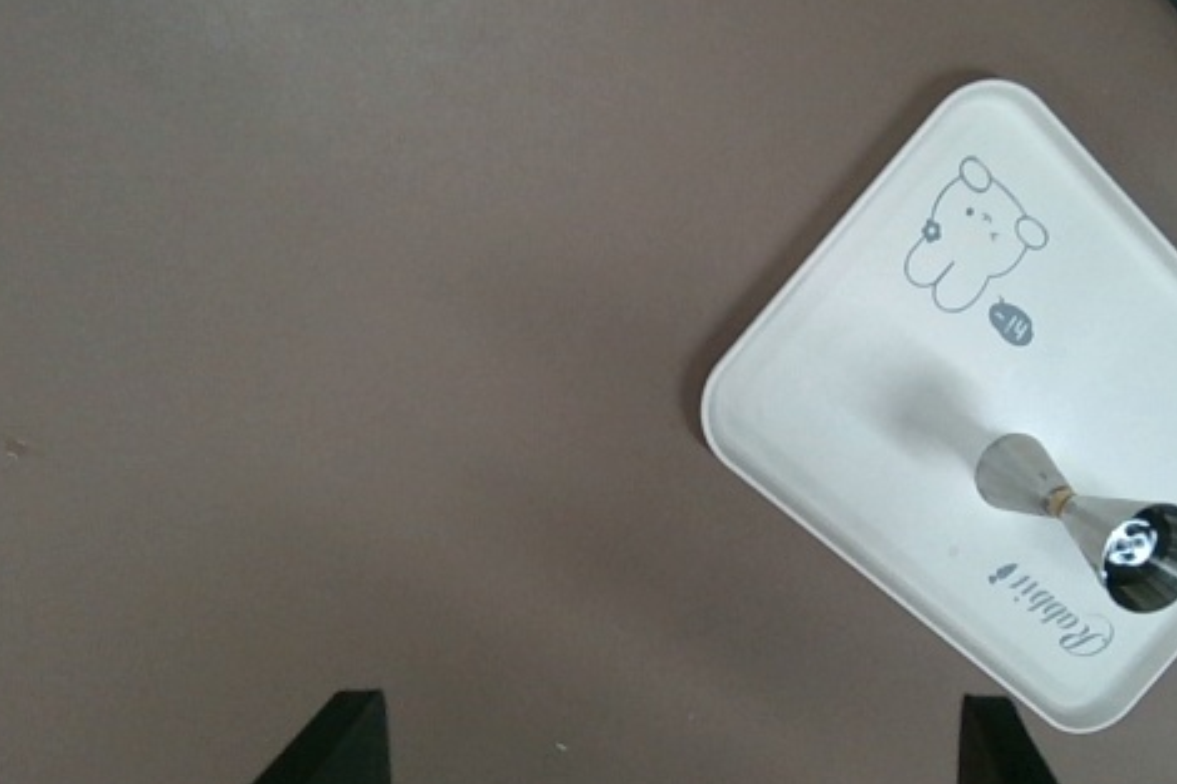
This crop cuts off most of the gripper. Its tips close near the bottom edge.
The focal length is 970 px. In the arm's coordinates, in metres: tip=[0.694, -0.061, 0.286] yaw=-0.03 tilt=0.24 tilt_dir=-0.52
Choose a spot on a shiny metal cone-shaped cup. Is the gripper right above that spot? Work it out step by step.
Shiny metal cone-shaped cup: pixel (1140, 549)
Where the gripper would land: (576, 402)
Gap right in the image ≈ 0.212 m
Gap up in the image ≈ -0.051 m
Image right, in the arm's axes = (cos(yaw), sin(yaw)) = (cos(-0.03), sin(-0.03)) = (1.000, -0.030)
Image up, in the arm's axes = (-sin(yaw), cos(yaw)) = (0.030, 1.000)
Move = gap right * image right + gap up * image up = 0.212 * (1.000, -0.030) + (-0.051) * (0.030, 1.000) = (0.210, -0.057) m
Target = tip + move = (0.694, -0.061) + (0.210, -0.057) = (0.904, -0.118) m
Length of the move = sqrt(0.210^2 + (-0.057)^2) = 0.218 m
Lined up (within 0.02 m)? 0.218 >= 0.02, so no
